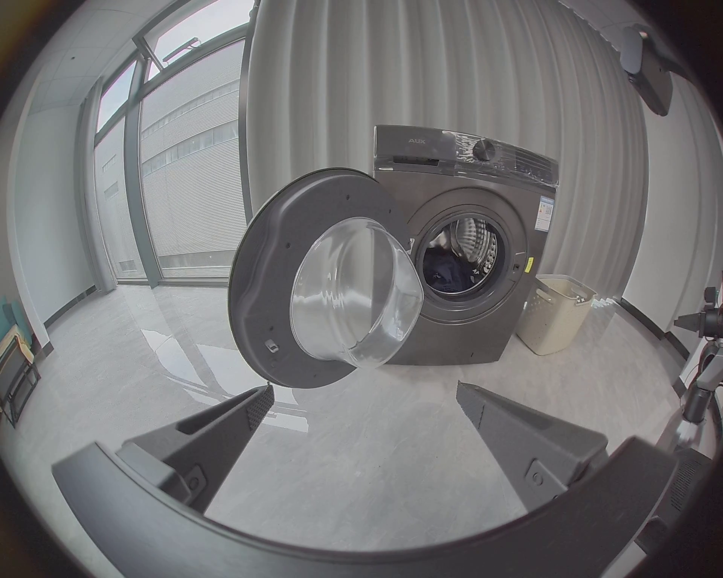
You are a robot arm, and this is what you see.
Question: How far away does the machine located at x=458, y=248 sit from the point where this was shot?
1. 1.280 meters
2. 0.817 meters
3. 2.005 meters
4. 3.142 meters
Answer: 2. 0.817 meters

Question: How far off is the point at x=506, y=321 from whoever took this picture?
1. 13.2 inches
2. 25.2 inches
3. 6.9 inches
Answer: 2. 25.2 inches

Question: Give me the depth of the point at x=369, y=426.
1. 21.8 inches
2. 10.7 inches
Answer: 1. 21.8 inches

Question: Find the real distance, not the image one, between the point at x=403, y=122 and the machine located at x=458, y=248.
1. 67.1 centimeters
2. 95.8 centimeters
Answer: 1. 67.1 centimeters

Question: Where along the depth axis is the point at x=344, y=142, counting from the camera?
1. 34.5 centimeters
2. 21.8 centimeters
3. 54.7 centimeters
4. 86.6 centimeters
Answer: 4. 86.6 centimeters

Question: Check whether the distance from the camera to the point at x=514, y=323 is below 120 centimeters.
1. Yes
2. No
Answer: 1. Yes

